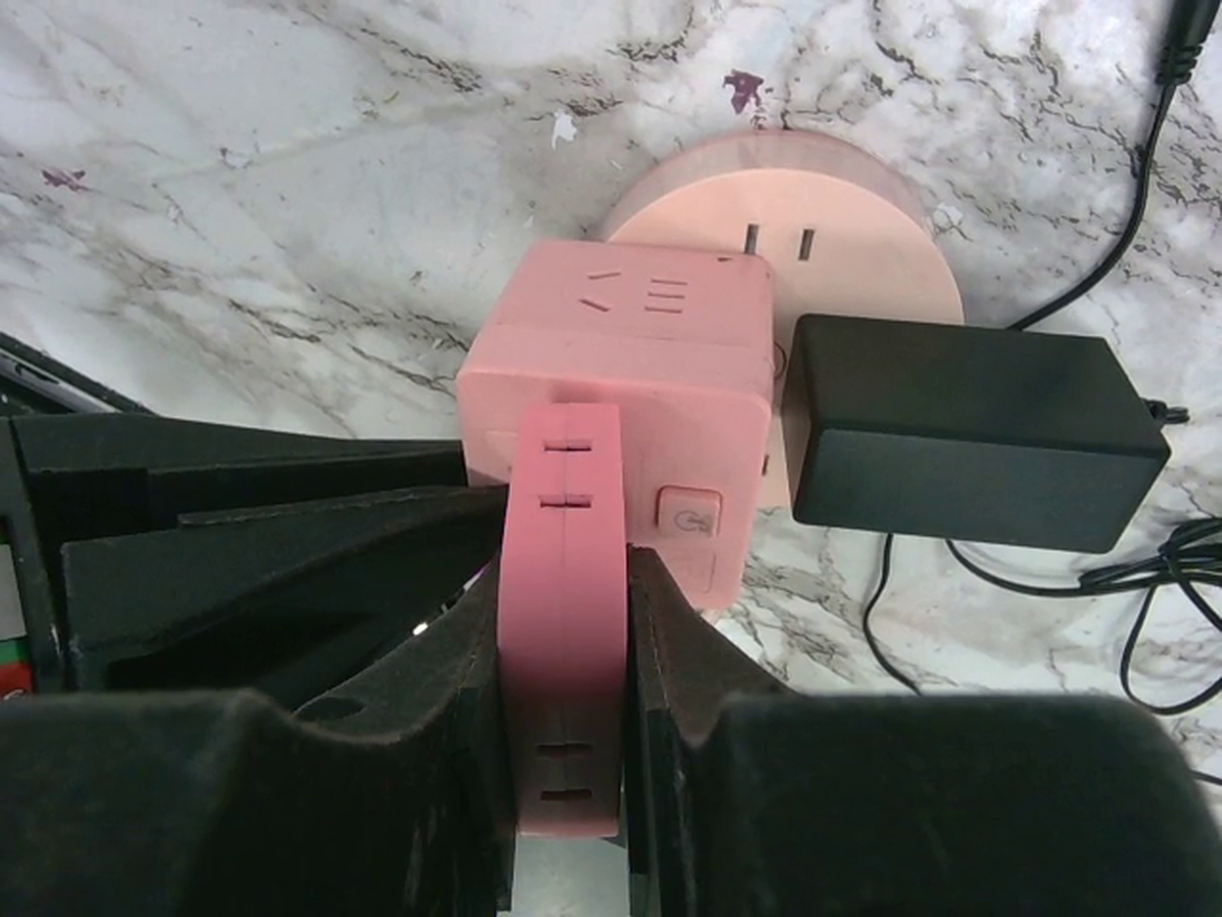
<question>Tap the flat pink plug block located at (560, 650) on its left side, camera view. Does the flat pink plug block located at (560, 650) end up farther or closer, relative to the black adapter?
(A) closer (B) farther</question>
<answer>A</answer>
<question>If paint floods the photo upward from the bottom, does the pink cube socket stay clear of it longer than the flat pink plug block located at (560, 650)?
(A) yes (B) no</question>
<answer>A</answer>
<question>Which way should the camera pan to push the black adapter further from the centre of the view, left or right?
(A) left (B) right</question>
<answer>A</answer>
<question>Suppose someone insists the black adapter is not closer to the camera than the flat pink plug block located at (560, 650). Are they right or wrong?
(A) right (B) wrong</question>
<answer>A</answer>
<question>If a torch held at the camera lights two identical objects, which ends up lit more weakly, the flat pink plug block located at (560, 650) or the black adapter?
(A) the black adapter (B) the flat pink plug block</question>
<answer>A</answer>
